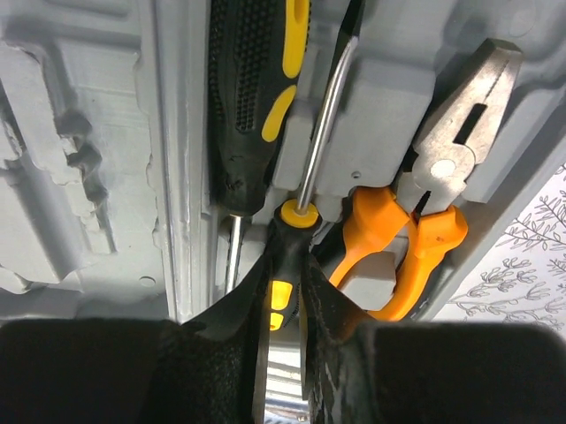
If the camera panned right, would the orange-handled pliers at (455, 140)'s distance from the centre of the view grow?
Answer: no
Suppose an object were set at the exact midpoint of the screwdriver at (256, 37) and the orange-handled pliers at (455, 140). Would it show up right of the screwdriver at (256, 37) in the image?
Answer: yes
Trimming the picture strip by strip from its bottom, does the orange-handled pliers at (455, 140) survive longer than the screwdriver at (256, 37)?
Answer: no
